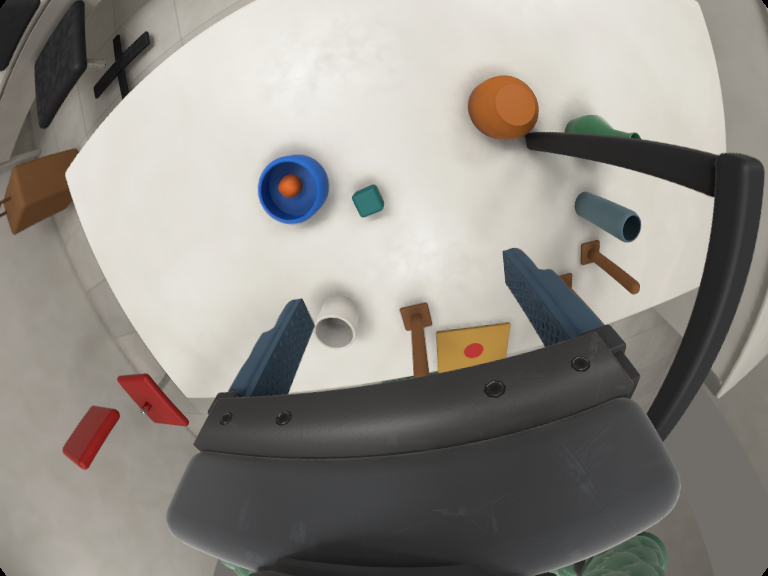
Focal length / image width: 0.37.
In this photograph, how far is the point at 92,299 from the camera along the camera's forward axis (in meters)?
1.599

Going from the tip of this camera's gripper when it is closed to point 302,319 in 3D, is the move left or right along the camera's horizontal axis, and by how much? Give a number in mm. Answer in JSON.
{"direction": "left", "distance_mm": 54}

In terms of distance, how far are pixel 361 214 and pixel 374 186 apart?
1.88 inches

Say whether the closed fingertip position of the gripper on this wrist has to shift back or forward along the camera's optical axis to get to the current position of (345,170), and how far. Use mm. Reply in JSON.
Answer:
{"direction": "forward", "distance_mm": 278}

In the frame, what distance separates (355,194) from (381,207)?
4.4cm

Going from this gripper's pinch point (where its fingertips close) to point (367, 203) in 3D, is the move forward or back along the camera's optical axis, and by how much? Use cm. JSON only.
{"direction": "forward", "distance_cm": 26.5}

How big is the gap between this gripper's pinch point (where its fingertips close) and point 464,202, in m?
0.351

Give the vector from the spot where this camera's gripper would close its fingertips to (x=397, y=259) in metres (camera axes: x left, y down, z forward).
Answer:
(-0.014, -0.052, 0.351)

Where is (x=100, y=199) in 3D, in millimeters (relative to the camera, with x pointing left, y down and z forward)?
(713, -223, 441)

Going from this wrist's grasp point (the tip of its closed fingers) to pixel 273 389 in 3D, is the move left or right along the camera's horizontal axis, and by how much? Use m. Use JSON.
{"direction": "left", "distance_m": 0.056}

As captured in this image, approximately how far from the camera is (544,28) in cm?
28.1

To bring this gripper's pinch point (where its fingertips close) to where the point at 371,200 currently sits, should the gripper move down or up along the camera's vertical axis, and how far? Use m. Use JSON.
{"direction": "up", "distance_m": 0.132}

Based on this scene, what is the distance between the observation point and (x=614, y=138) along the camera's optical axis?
185mm

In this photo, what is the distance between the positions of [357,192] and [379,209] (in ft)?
0.143

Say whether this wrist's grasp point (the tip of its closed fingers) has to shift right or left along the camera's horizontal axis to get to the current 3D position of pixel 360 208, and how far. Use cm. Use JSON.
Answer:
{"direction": "left", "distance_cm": 4.6}

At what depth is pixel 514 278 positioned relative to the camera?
12.5 centimetres

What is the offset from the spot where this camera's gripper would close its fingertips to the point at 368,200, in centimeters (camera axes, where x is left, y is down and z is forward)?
(3.3, -13.2, 26.3)

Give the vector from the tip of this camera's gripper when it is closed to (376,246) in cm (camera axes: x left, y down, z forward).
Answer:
(2.3, -7.3, 34.1)

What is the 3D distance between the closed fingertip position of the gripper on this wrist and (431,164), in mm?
339

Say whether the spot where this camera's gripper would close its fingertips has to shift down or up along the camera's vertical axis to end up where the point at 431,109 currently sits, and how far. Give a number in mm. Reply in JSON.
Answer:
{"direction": "up", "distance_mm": 276}
